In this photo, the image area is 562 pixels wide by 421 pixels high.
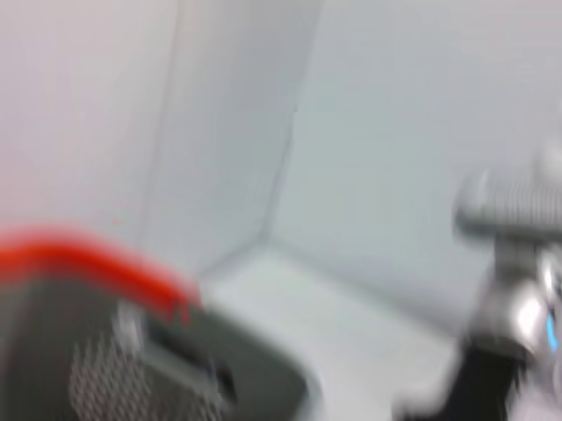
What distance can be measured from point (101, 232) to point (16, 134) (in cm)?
15.4

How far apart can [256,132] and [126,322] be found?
41.4 centimetres

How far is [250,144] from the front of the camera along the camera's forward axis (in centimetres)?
77.4

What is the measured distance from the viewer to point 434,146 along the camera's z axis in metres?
0.826

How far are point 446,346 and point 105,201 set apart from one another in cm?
60.3

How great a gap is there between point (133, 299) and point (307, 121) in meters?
0.561

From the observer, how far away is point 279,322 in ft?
2.619

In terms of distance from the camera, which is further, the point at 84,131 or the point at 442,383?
the point at 442,383

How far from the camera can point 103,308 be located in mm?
437

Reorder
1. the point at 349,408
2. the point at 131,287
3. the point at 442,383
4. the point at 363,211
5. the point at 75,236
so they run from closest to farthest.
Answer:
the point at 131,287 → the point at 75,236 → the point at 349,408 → the point at 442,383 → the point at 363,211

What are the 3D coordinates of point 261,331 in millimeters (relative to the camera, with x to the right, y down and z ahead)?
(-20, 167, 764)

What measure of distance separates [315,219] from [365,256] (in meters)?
0.109

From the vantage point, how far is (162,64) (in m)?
0.534

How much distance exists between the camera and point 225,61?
638 millimetres

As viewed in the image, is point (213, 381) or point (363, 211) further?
point (363, 211)

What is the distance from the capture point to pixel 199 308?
0.411 meters

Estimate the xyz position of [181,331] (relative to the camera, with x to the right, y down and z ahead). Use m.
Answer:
(-0.073, 0.091, 0.417)

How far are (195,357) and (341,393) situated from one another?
1.074ft

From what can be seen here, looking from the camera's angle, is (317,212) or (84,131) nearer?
(84,131)

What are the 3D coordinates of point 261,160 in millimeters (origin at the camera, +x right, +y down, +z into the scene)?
(-22, -83, 828)

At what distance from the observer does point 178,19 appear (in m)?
0.534

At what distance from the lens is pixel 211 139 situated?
670 millimetres

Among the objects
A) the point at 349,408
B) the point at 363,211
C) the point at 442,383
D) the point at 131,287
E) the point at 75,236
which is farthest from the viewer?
the point at 363,211
